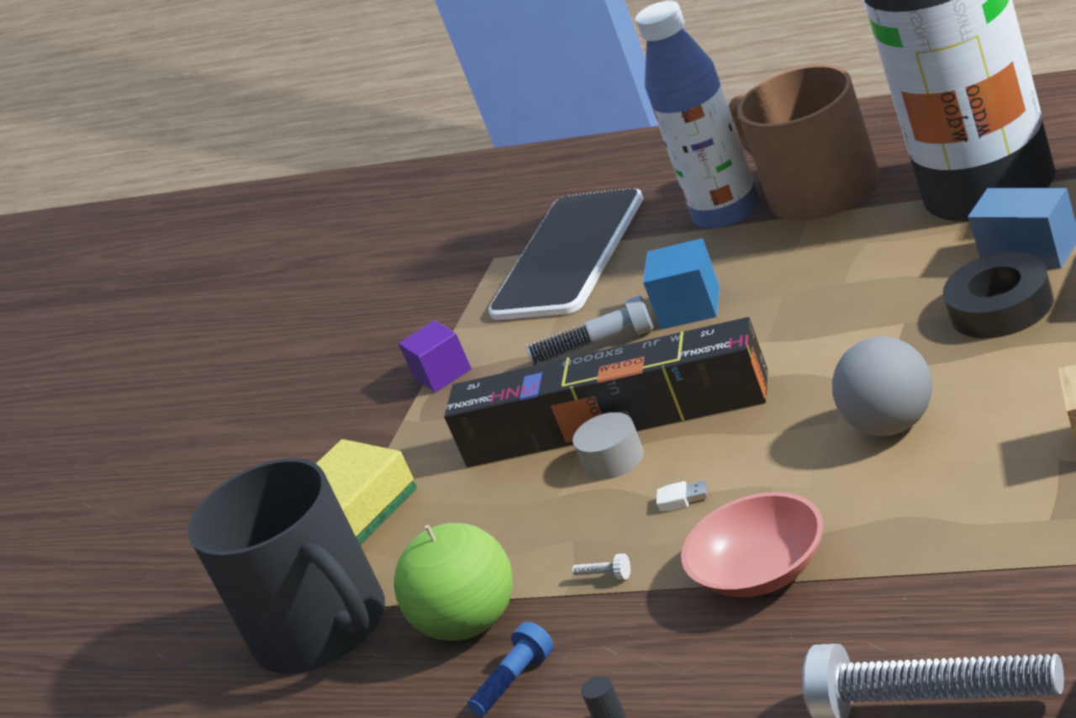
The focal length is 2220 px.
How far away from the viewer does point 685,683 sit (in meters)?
1.159

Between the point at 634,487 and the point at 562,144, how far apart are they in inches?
19.08

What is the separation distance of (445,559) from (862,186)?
0.451 m

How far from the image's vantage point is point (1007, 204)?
1363 millimetres

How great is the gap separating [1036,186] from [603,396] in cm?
32.0

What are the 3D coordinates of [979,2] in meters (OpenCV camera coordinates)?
(0.270, -0.218, 1.355)

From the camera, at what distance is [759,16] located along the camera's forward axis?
11.013ft

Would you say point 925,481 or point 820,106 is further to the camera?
point 820,106

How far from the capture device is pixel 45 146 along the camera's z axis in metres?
3.938

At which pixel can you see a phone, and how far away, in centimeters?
[566, 255], 156.6 centimeters

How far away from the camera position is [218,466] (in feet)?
4.953

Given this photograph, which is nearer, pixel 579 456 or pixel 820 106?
pixel 579 456

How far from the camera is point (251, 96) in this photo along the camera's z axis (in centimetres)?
379.8

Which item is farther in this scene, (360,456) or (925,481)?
(360,456)

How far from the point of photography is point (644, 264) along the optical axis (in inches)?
60.41

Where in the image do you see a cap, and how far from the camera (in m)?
(602, 699), 1.137 m

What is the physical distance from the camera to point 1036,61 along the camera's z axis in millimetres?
2942

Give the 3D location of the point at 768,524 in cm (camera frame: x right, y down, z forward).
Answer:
(12.8, 9.2, 123.0)

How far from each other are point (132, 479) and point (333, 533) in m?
0.320
